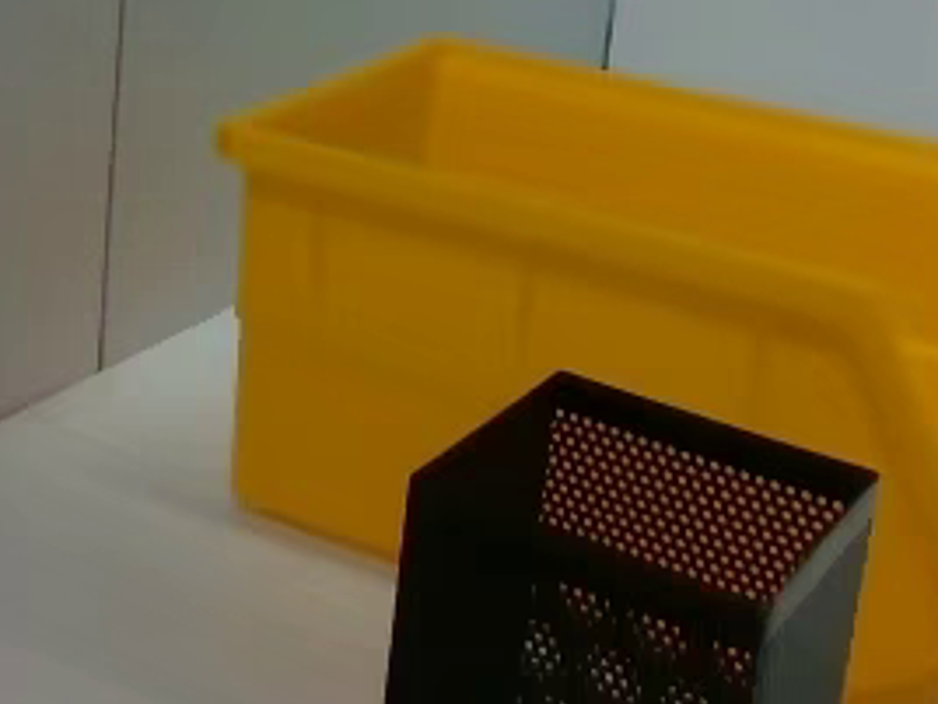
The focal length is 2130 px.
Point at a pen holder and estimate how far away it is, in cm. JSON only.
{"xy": [628, 572], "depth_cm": 38.8}
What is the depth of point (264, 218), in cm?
59.7
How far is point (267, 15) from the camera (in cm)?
76.7
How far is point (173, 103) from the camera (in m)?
0.73
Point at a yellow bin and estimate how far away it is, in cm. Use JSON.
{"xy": [474, 222], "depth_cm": 55.8}
